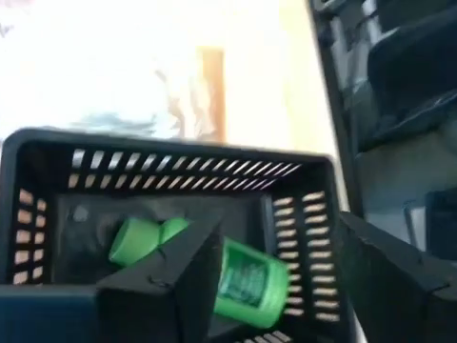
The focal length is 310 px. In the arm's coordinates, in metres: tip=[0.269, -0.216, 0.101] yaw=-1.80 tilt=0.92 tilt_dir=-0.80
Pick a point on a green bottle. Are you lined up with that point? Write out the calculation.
Green bottle: pixel (230, 277)
Where the gripper would land if lowered straight down: (180, 254)
Offset right in the image ≈ 0.018 m
Offset up in the image ≈ -0.013 m
Image right, in the arm's axes = (cos(yaw), sin(yaw)) = (cos(-1.80), sin(-1.80)) = (-0.227, -0.974)
Image up, in the arm's axes = (-sin(yaw), cos(yaw)) = (0.974, -0.227)
Move = offset right × image right + offset up × image up = 0.018 × (-0.227, -0.974) + (-0.013) × (0.974, -0.227) = (-0.017, -0.015) m
Target = tip + move = (0.269, -0.216) + (-0.017, -0.015) = (0.252, -0.231) m
Length of the move = √((-0.017)² + (-0.015)²) = 0.023 m
Lined up (within 0.02 m)? 0.023 ≥ 0.02, so no
